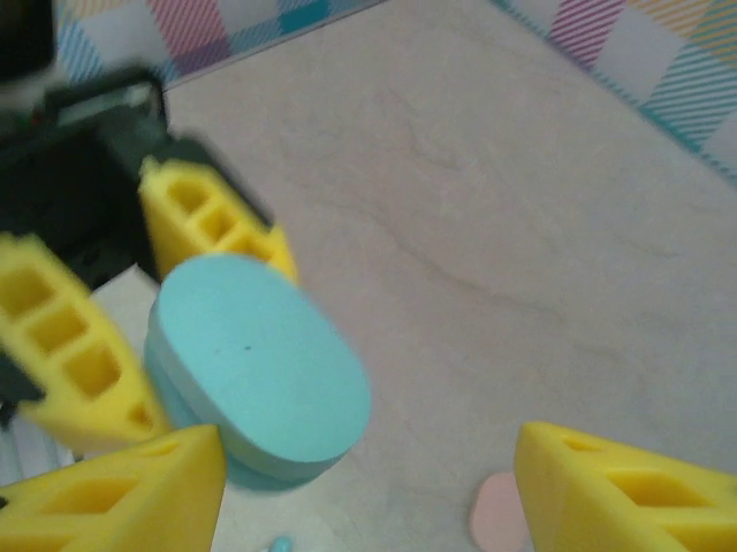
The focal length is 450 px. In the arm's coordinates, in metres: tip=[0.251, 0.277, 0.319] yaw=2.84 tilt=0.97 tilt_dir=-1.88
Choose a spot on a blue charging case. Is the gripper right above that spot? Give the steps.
Blue charging case: pixel (244, 357)
Where the gripper would land: (365, 509)
Gap right in the image ≈ -0.029 m
Gap up in the image ≈ 0.019 m
Image right, in the arm's axes = (cos(yaw), sin(yaw)) = (cos(2.84), sin(2.84)) = (-0.955, 0.297)
Image up, in the arm's axes = (-sin(yaw), cos(yaw)) = (-0.297, -0.955)
Move = gap right * image right + gap up * image up = -0.029 * (-0.955, 0.297) + 0.019 * (-0.297, -0.955) = (0.022, -0.027) m
Target = tip + move = (0.251, 0.277) + (0.022, -0.027) = (0.273, 0.250) m
Length of the move = sqrt(0.022^2 + (-0.027)^2) = 0.035 m
Lined up (within 0.02 m)? 0.035 >= 0.02, so no
